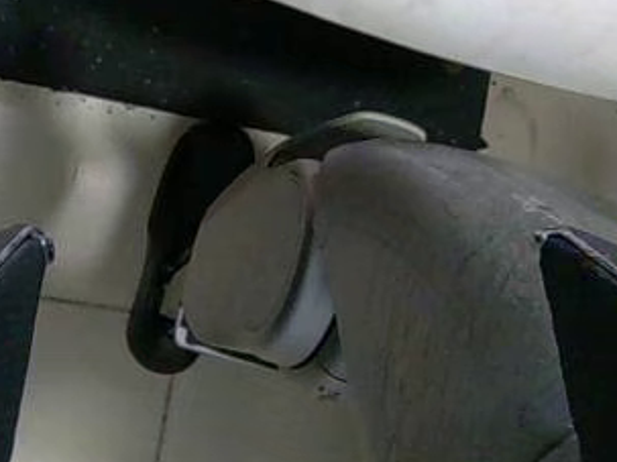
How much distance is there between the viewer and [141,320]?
2.102ft

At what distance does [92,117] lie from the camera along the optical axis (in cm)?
61.9

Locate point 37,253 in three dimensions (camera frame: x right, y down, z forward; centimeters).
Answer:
(-3.7, 0.3, 11.0)

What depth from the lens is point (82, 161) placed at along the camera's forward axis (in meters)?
0.623

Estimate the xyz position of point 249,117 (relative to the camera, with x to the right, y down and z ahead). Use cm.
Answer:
(-4.7, -8.9, 63.5)

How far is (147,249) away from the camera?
64.8 cm

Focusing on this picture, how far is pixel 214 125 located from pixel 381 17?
0.417 m

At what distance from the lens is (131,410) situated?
66.6cm

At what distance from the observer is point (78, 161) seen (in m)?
0.622

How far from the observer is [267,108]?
634 millimetres

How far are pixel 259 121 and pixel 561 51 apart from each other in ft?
1.355

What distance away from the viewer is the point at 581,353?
4.22 inches

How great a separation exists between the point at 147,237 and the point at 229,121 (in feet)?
0.366

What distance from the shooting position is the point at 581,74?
25.0cm

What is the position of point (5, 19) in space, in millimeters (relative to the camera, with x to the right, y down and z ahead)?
(-221, -154, 574)

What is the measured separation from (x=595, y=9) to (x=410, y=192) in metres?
0.073

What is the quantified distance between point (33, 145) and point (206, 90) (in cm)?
13.9
